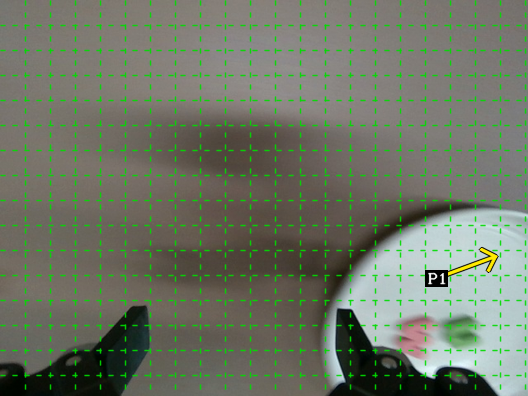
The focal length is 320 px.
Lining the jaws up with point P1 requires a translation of 18.2 cm to the right and 0.9 cm up.
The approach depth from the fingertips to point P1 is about 7.1 cm.
